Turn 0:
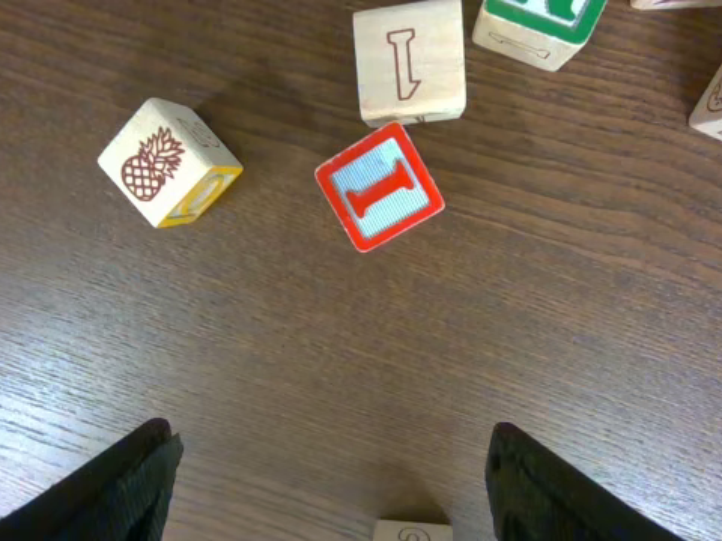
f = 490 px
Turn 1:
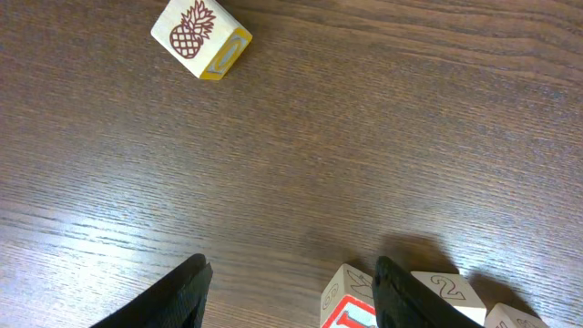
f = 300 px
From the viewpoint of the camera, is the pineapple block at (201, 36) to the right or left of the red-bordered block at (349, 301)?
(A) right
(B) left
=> B
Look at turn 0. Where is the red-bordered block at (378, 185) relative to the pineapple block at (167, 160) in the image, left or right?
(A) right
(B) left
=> A
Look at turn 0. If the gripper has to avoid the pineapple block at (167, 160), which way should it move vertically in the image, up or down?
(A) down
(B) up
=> A
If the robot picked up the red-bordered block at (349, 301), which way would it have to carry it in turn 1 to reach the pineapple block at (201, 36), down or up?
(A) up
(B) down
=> A
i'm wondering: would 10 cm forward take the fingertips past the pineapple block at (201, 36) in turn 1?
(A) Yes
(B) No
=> A
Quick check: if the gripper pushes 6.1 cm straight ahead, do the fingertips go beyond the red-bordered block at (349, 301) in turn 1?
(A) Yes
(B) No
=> A
